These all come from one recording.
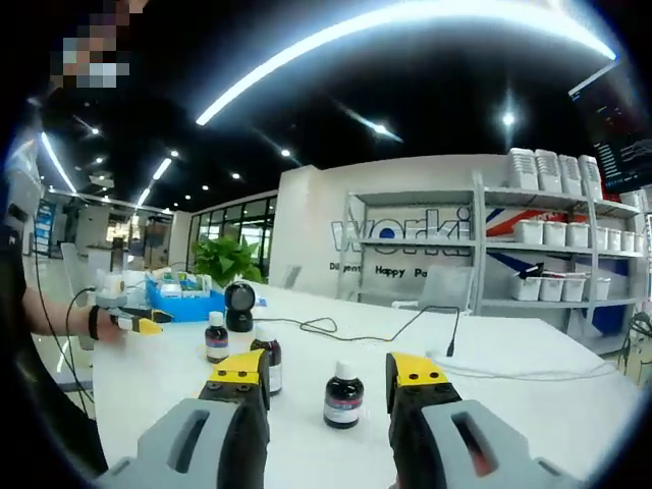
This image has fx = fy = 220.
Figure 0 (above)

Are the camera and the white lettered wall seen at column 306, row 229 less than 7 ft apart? No
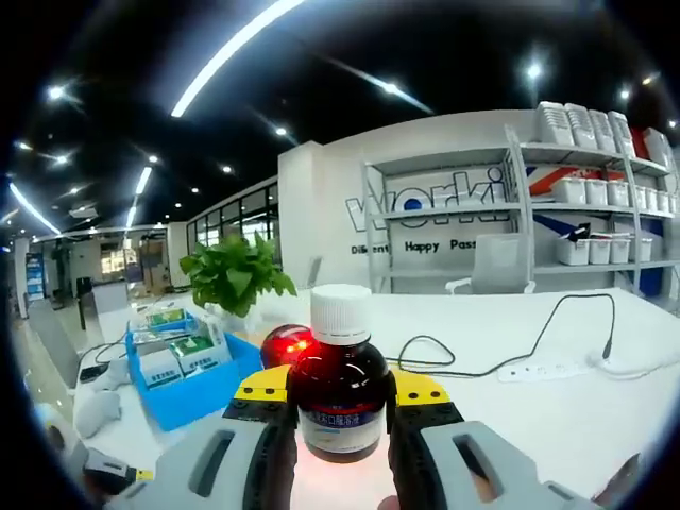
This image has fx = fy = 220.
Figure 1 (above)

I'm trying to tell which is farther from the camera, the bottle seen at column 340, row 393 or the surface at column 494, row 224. surface at column 494, row 224
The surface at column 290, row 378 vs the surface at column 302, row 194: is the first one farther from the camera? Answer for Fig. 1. No
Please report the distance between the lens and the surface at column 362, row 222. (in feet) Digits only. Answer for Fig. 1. 9.4
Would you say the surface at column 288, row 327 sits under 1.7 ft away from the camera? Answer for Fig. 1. Yes
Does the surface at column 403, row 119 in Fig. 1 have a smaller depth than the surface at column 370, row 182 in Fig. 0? Yes
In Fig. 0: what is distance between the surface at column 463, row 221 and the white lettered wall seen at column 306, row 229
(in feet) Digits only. 7.5
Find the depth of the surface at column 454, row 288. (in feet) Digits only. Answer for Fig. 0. 5.2
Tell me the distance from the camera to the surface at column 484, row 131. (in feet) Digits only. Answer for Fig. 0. 6.2
